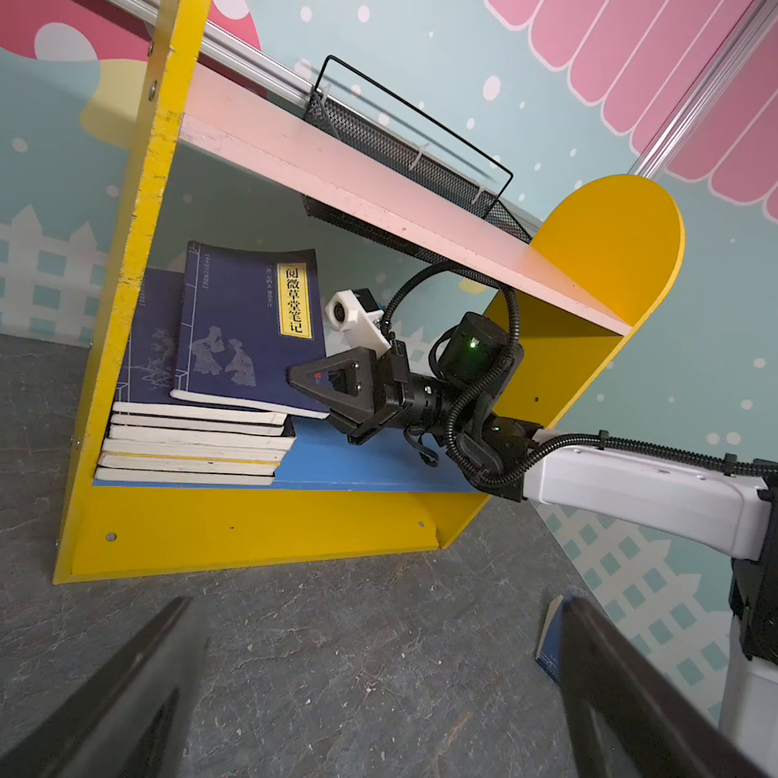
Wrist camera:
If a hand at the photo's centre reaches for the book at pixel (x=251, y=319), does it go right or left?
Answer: left
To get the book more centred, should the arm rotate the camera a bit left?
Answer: yes
